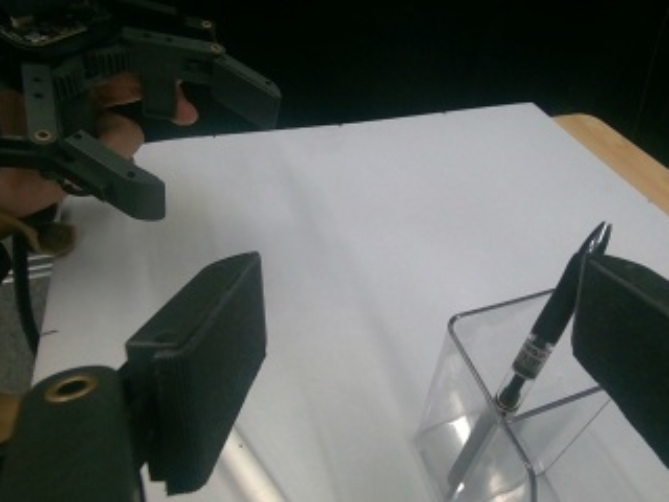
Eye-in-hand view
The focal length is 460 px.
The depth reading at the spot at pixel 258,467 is 22.5 centimetres.
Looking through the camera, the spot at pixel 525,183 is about 42.3 centimetres away.
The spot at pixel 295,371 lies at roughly 27.4 centimetres from the camera.
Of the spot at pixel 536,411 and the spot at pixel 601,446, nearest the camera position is the spot at pixel 536,411.
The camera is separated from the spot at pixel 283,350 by 28.4 centimetres.
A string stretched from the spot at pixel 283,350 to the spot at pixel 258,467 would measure 7.4 centimetres.
